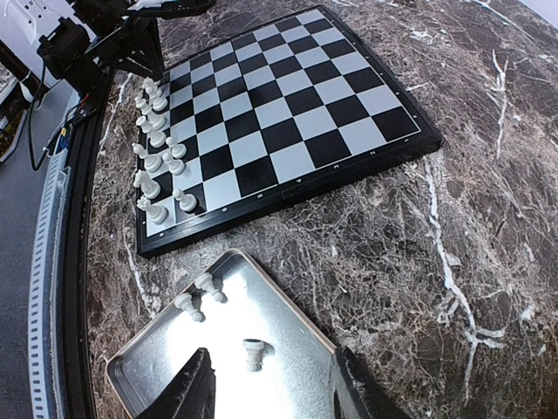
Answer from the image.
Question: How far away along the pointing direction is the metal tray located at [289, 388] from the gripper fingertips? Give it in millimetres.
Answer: roughly 50 millimetres

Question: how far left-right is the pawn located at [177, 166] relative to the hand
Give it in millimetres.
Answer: 91 millimetres left

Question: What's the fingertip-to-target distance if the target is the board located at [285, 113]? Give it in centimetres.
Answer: roughly 22.8 centimetres

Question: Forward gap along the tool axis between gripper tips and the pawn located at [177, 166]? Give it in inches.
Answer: roughly 8.0 inches

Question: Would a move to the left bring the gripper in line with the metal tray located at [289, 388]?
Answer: no

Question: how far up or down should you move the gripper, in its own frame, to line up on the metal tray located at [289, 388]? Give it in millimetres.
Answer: 102 millimetres down

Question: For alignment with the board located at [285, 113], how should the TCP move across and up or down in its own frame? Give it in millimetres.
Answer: 12 millimetres right; 53 millimetres up

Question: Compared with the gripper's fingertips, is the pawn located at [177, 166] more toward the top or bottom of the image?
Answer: top

